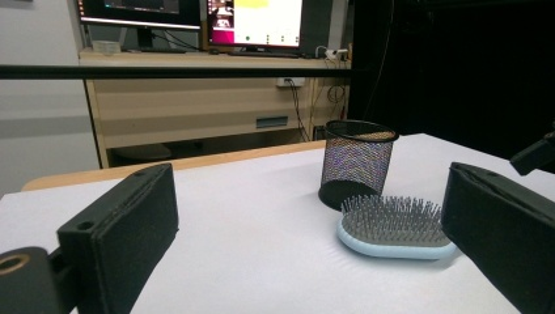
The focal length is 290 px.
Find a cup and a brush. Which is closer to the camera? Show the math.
Cup: pixel (359, 140), depth ≈ 31.6 cm
Brush: pixel (390, 225), depth ≈ 28.6 cm
Compare the depths: 28.6 < 31.6
Closer to the camera: brush
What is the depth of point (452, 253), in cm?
28.9
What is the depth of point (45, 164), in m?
1.203
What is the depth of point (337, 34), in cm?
576.5
